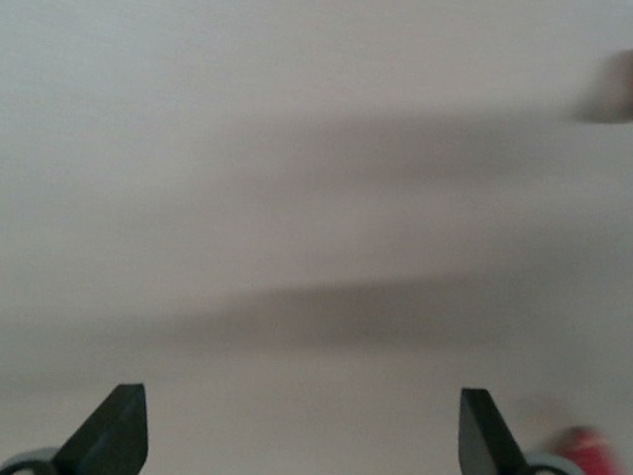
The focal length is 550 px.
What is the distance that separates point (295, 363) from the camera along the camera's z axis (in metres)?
0.272

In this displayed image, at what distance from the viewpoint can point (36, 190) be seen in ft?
0.814

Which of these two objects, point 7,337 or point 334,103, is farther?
point 7,337

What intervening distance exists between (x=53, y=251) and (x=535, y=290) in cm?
22.4

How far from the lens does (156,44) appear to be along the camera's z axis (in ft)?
0.754

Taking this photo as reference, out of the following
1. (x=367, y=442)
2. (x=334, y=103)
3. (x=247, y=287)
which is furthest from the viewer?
(x=367, y=442)

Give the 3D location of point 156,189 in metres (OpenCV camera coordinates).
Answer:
(-0.071, -0.022, 0.248)

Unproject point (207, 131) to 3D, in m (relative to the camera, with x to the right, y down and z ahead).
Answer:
(-0.047, -0.046, 0.240)

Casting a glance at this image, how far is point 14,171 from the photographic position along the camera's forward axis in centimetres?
24.6

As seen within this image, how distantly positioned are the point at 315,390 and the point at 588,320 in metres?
0.137

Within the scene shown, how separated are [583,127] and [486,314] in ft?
0.320

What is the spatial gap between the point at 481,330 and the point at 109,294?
0.579 ft

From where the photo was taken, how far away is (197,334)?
0.877ft

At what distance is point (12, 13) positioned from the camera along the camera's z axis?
0.227 metres

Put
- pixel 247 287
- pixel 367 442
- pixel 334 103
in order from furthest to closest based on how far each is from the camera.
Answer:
pixel 367 442 → pixel 247 287 → pixel 334 103

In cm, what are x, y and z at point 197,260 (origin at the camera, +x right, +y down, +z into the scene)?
(-5.4, 1.0, 25.7)

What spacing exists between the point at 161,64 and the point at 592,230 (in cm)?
20.8

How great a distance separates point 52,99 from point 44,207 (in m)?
0.048

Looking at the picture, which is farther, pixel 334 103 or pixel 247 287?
pixel 247 287

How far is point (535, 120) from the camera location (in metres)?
0.238

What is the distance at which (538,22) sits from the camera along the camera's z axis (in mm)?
226

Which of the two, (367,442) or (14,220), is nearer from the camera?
(14,220)

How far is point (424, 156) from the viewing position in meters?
0.243
